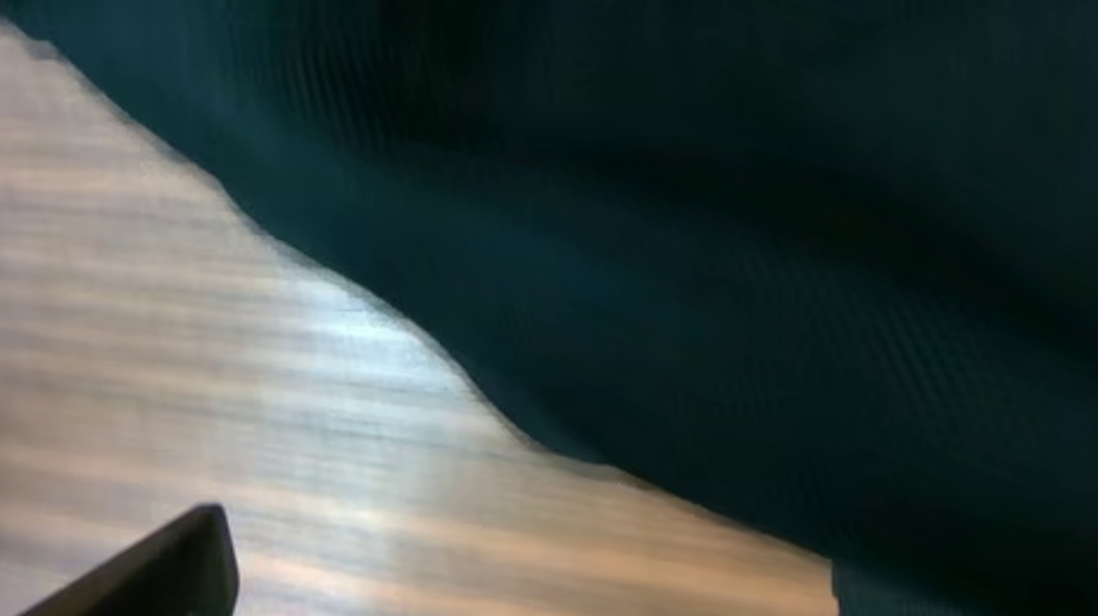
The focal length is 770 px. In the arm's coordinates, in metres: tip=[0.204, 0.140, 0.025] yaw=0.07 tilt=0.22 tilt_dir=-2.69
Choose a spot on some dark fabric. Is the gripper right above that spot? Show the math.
Dark fabric: pixel (799, 134)
Going straight down, the gripper lands at: (597, 371)
Offset right in the image ≈ 0.026 m
Offset up in the image ≈ 0.039 m
Image right, in the arm's axes = (cos(yaw), sin(yaw)) = (cos(0.07), sin(0.07)) = (0.998, 0.070)
Image up, in the arm's axes = (-sin(yaw), cos(yaw)) = (-0.070, 0.998)
Move = offset right × image right + offset up × image up = 0.026 × (0.998, 0.070) + 0.039 × (-0.070, 0.998) = (0.023, 0.041) m
Goal = tip + move = (0.204, 0.140) + (0.023, 0.041) = (0.227, 0.181) m
Distance to move = √(0.023² + 0.041²) = 0.047 m
Lined up (within 0.02 m)? 0.047 ≥ 0.02, so no
